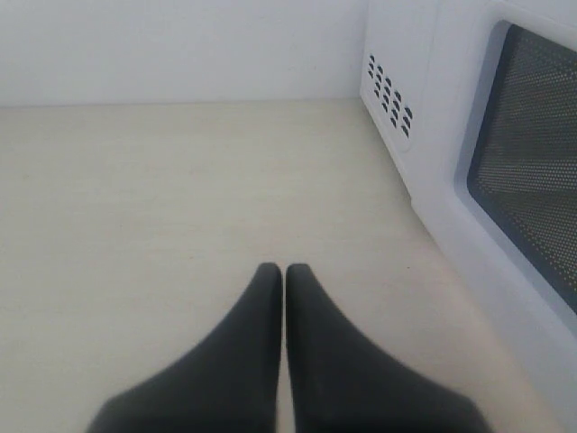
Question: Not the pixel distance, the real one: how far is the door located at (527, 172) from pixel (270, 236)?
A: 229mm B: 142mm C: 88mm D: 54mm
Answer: A: 229mm

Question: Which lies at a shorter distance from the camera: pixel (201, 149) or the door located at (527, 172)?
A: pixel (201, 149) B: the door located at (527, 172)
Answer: B: the door located at (527, 172)

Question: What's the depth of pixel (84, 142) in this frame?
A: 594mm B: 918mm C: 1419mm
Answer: A: 594mm

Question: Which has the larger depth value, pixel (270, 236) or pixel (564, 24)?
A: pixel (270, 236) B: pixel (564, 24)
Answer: A: pixel (270, 236)

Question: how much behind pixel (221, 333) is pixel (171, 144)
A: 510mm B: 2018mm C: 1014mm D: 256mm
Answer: A: 510mm

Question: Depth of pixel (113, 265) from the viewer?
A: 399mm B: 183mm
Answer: A: 399mm

